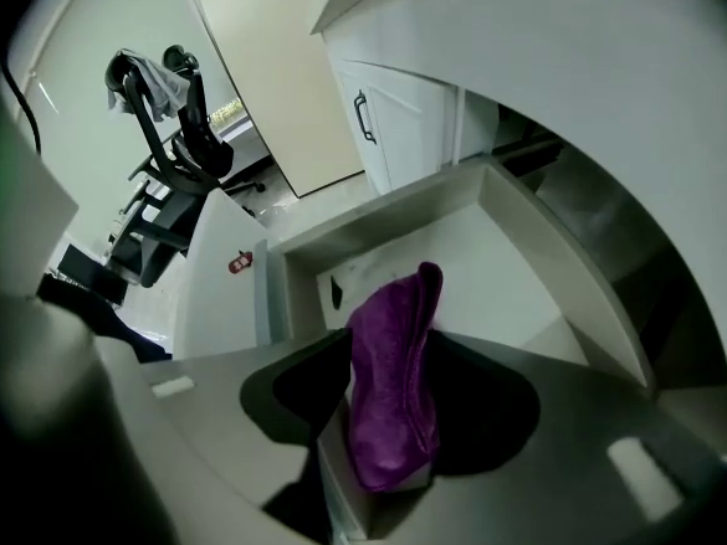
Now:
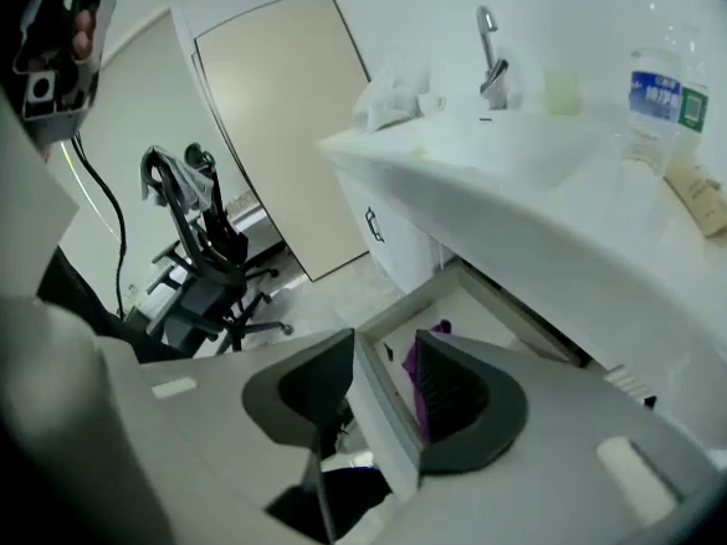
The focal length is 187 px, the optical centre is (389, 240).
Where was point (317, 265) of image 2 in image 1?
[304, 180]
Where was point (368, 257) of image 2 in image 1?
[363, 177]
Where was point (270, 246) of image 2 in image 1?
[257, 160]
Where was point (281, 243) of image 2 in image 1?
[269, 158]
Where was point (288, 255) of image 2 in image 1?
[276, 169]
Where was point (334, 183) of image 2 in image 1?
[331, 81]
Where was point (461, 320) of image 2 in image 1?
[473, 264]
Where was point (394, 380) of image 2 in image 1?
hidden
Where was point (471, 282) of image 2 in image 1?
[505, 198]
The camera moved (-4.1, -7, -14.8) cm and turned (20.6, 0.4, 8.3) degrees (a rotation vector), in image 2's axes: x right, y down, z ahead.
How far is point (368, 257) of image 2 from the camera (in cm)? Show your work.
Same point in image 1: (363, 177)
Lens distortion: small
Without the rotation = (363, 177) rotated by (-20.6, -0.4, -8.3) degrees = (359, 250)
Shift in x = 359 - 368 = -9 px, too small to triangulate
Depth by eye ~ 130.0 cm
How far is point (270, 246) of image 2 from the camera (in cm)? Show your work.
Same point in image 1: (257, 160)
Lens distortion: too large to triangulate
Depth by eye ~ 165.4 cm
